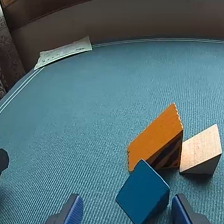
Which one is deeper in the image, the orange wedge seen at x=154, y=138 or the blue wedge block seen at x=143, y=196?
The orange wedge
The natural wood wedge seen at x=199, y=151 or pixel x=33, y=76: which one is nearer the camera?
The natural wood wedge seen at x=199, y=151
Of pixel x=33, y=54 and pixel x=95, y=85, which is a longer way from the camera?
Pixel x=33, y=54
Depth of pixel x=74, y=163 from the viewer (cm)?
16.6 centimetres
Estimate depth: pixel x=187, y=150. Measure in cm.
13.9 centimetres
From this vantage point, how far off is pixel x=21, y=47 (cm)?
60.6 centimetres
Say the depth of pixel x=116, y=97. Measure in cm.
23.5 centimetres
